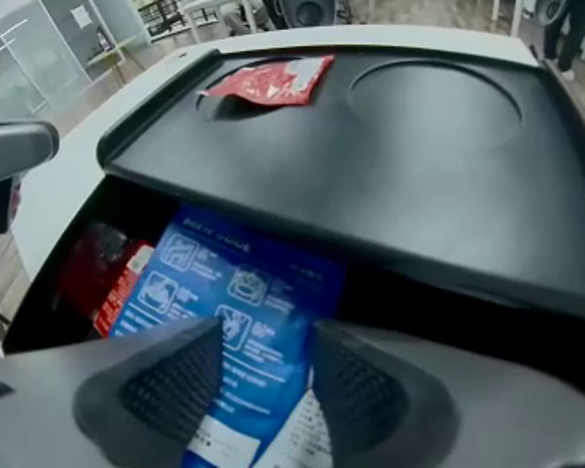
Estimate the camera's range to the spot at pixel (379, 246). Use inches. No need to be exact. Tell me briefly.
About 3 inches.

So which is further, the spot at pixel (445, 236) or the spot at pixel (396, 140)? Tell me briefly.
Looks like the spot at pixel (396, 140).

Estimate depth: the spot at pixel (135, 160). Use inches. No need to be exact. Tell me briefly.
Close to 5 inches.

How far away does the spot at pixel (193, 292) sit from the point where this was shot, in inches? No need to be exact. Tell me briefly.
About 4 inches from the camera.

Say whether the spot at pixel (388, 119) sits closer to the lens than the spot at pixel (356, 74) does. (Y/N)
Y

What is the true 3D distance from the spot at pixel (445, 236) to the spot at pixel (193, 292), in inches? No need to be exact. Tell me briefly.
roughly 4 inches

